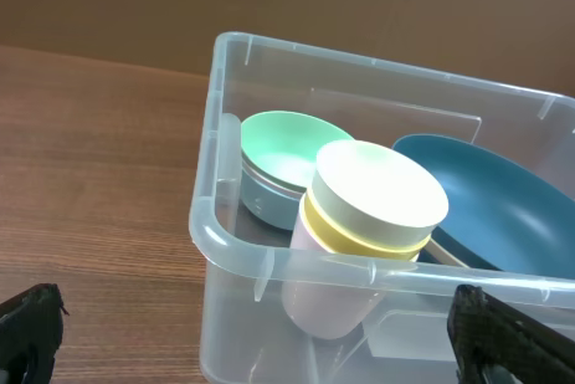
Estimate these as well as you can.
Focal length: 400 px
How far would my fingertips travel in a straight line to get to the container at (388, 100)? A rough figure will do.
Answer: 351 mm.
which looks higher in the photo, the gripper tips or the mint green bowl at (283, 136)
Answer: The mint green bowl at (283, 136).
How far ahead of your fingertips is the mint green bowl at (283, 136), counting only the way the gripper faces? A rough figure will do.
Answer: 303 mm.
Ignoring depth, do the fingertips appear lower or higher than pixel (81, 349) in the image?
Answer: Higher.
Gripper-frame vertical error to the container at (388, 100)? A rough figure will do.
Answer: 52 mm down.
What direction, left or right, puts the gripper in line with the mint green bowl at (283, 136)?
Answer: Right.
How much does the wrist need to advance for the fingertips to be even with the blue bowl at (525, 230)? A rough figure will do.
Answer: 246 mm.
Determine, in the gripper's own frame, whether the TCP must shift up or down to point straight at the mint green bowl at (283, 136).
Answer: Down.
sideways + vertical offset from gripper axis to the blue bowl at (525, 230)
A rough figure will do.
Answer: 258 mm right / 157 mm down.
